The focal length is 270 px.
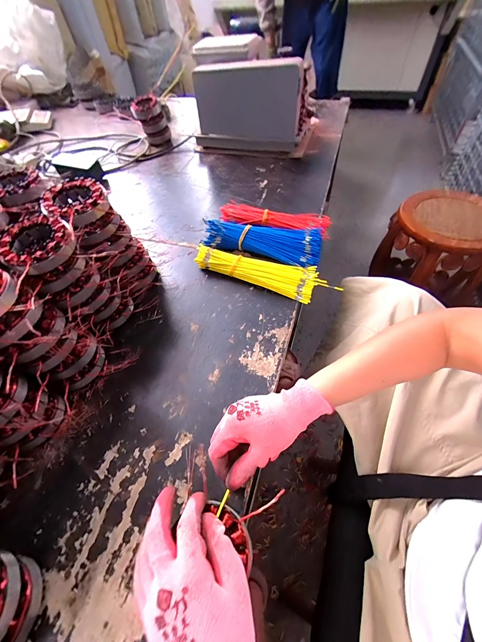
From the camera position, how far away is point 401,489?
0.369 meters

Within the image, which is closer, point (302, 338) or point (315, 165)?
point (315, 165)

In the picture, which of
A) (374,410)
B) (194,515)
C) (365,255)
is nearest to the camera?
(194,515)

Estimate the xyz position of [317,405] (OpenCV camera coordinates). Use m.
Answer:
(0.083, 0.092, 0.294)

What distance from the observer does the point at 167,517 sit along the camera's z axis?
258mm

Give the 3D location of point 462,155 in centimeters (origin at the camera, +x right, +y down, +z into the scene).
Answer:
(97.4, -72.5, 118.7)

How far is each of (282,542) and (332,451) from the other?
276 mm

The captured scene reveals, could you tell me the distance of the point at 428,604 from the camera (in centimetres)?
29.2

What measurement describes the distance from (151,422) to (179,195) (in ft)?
2.023

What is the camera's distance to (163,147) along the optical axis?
892 mm

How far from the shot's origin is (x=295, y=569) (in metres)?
0.682

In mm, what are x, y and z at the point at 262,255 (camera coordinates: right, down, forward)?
(44, -133, 551)

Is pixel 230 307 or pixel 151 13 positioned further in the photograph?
pixel 151 13

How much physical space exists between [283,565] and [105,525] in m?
0.590

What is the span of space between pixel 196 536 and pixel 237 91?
1057mm

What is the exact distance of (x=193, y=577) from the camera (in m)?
0.210

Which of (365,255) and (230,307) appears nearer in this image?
(230,307)

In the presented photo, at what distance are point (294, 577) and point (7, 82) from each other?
6.516 ft

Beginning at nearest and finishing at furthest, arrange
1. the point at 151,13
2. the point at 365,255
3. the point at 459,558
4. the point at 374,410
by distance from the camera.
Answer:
the point at 459,558 < the point at 374,410 < the point at 365,255 < the point at 151,13

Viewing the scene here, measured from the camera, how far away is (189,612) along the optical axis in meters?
0.198

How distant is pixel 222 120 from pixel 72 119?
2.164 feet

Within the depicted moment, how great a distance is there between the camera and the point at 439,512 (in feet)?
1.095

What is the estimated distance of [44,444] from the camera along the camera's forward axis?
15.10 inches
